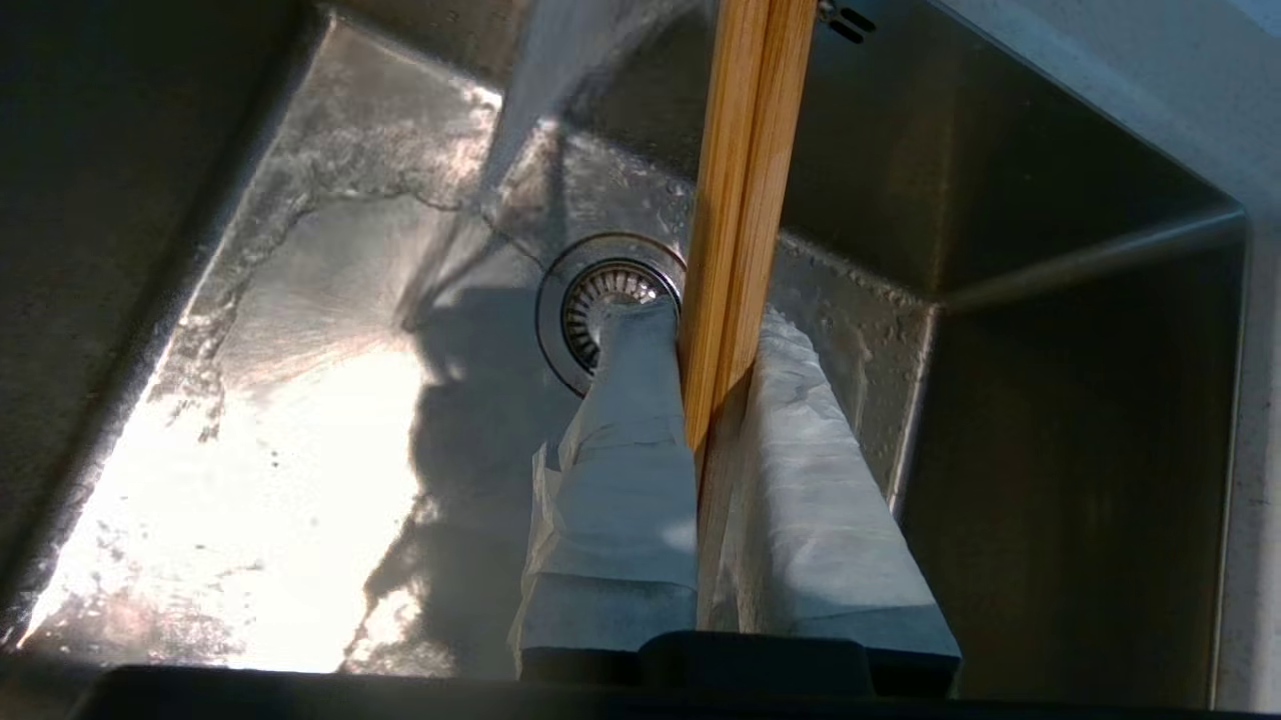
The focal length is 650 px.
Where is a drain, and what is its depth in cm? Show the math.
Position in the image: (615, 268)
Edges: (543, 351), (658, 244)
Size in pixels = sqrt((658 - 543)^2 + (351 - 244)^2) = 157 px
True size ≈ 11.4 cm
Distance = focal length * true size / size in pixels = 650 * 11.4 / 157 = 47.2 cm
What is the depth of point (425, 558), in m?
0.38
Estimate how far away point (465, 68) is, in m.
0.42
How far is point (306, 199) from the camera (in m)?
0.39
